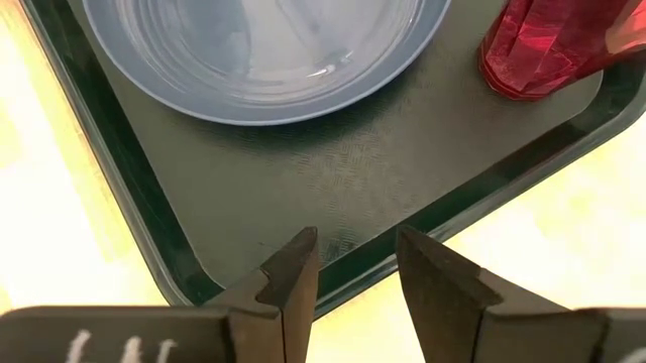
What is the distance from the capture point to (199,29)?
218mm

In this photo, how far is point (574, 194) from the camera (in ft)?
0.64

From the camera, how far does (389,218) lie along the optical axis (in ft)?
0.66

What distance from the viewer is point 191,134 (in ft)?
0.72

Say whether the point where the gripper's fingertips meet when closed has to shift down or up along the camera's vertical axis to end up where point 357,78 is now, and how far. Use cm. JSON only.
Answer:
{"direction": "up", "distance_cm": 8.5}

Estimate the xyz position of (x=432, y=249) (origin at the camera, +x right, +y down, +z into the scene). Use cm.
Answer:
(2.8, 1.7, 8.4)

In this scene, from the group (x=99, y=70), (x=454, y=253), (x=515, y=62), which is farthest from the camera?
(x=99, y=70)

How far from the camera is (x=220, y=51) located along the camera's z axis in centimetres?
21.6

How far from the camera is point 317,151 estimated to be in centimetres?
21.1

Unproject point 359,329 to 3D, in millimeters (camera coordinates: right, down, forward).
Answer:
(20, 84, 188)

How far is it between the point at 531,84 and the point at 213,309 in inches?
8.50

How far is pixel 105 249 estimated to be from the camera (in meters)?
0.21

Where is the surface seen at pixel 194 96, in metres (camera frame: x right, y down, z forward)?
(-0.081, -0.054, 0.201)

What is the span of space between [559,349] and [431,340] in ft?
0.14

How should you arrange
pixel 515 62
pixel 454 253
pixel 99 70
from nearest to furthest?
pixel 454 253, pixel 515 62, pixel 99 70

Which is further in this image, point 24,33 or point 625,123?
point 24,33

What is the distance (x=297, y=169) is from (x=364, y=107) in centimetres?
6.1

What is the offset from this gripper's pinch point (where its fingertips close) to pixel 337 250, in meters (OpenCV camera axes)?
(-0.003, 0.022, 0.089)

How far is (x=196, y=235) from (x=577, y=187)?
0.775ft

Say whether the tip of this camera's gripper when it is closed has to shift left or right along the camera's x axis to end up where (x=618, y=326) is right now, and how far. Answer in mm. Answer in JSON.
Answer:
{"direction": "right", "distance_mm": 21}

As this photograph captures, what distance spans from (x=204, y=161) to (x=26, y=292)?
0.14 meters

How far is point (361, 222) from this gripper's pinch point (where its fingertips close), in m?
0.09

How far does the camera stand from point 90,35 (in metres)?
0.23

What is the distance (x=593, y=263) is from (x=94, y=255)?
0.31 meters

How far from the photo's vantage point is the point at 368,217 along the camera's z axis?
7.90 inches

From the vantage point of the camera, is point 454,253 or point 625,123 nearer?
point 454,253
